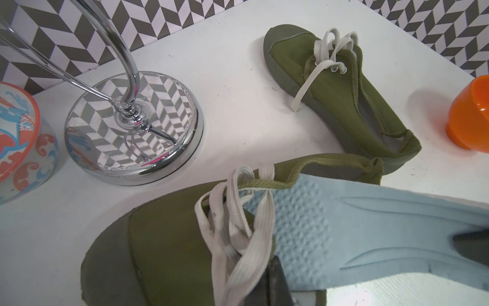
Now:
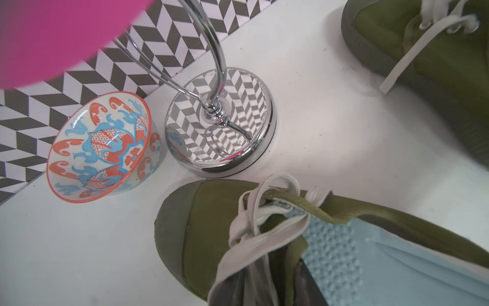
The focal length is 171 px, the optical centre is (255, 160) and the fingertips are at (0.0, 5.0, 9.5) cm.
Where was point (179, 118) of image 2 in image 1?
[94, 121]
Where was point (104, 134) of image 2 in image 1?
out of view
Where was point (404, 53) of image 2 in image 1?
[304, 81]
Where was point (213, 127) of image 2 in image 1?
[133, 131]
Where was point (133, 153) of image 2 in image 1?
[12, 159]
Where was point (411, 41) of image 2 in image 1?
[308, 73]
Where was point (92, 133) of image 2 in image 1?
out of view
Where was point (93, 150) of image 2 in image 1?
out of view
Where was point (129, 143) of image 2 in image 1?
[6, 146]
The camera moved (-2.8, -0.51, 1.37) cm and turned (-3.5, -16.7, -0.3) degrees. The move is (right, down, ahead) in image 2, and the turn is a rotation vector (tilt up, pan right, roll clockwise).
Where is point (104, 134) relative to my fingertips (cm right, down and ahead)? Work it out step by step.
Match in image 1: out of view, so can't triangulate
Depth by eye: about 22.0 cm
Right of the camera: about -19.6 cm
Down from the camera: about -3.2 cm
From the fingertips = (right, down, depth) - fingertips = (-19.6, -3.2, 22.0) - (0.0, 5.0, 9.5) = (-19.6, -8.2, 12.5) cm
Would the fingertips close on that exact spot? no
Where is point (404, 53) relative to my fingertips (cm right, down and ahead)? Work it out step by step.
Match in image 1: (304, 81)
Lens distortion: small
Corrected for the turn = (304, 81) rotated by (3.5, 16.7, 0.3) degrees = (368, 56)
Disparity in x = 368 - 404 = -36 px
Pixels from centre = 368 - 255 = 113 px
Depth = (focal length * move right - pixels from centre * move ahead) / disparity = (171 * (-2.8) - 113 * 1.37) / (-36) = (-478.8 - 154.81) / (-36) = -633.61 / (-36) = 17.6 cm
Right of the camera: about 15.3 cm
Down from the camera: about -10.4 cm
From the fingertips = (right, down, depth) - fingertips = (15.3, -10.4, 17.6) - (0.0, 5.0, 9.5) = (15.3, -15.4, 8.1) cm
Would the fingertips close on that exact spot? no
